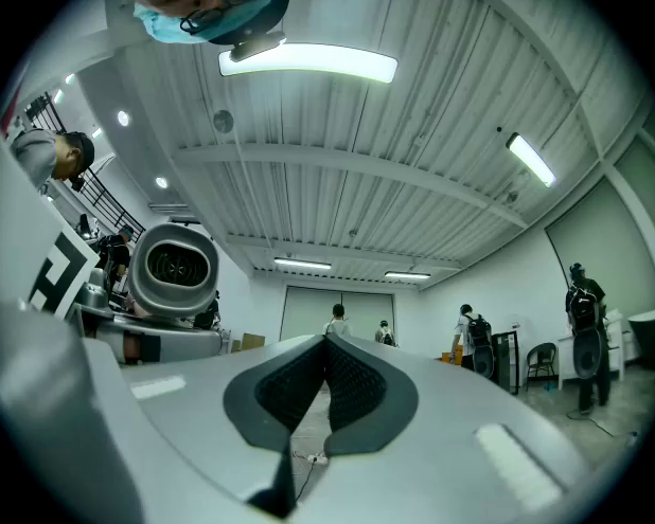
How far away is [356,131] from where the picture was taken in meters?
1.305

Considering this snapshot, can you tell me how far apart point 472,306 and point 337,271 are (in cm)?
366.5

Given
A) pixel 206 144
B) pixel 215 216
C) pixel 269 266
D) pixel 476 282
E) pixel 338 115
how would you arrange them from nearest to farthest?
pixel 338 115
pixel 206 144
pixel 215 216
pixel 476 282
pixel 269 266

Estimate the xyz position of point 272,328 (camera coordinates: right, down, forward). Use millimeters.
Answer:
(-1568, 1927, 4329)

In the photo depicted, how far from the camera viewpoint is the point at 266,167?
1.746 metres

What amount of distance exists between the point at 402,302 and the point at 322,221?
4006 mm

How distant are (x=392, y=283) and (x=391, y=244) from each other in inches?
102.96

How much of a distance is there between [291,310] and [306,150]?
4239mm

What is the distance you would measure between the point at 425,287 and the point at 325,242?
12.361 ft

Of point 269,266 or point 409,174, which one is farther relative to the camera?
point 269,266

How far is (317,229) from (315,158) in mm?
1465

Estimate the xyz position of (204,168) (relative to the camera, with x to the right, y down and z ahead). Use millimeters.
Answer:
(-1706, -1276, 1703)

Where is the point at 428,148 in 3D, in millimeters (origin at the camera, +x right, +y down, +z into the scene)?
(1087, -1213, 1335)

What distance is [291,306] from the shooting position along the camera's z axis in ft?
15.488

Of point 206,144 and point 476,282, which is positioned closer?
point 206,144

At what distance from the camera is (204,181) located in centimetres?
189.4

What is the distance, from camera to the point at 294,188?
2.050 metres

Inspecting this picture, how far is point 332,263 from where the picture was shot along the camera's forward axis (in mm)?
4079

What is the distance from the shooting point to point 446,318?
3855 millimetres

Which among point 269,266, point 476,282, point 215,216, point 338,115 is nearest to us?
point 338,115

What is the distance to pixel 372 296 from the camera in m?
5.109

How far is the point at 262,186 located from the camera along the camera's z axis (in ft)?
6.625

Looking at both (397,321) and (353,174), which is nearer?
(353,174)
